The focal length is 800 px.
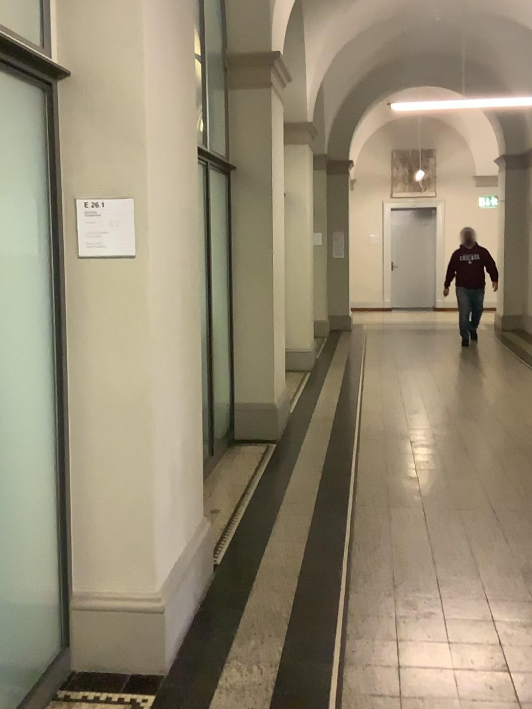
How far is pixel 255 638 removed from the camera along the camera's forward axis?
3.28m

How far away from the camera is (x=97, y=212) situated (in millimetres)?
2869

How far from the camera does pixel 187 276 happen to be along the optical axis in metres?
3.45

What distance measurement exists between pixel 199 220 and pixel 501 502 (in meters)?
2.57

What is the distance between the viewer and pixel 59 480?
3.03 meters

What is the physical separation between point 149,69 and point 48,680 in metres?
2.17

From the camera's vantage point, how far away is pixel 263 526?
4514 millimetres

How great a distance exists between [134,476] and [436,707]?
1.31 meters

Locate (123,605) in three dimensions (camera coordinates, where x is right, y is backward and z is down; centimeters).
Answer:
(-52, -304, 92)

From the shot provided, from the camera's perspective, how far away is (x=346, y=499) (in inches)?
194

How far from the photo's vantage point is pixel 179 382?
3.36m

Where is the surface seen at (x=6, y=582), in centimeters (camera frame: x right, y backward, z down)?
(-81, -259, 71)

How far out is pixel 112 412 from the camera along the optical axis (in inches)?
117

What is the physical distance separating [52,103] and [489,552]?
2962mm

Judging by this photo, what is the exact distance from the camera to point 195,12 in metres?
3.44

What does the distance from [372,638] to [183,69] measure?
2.46 m

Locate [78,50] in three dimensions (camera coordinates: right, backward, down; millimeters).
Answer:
(-667, -2807, -1079)
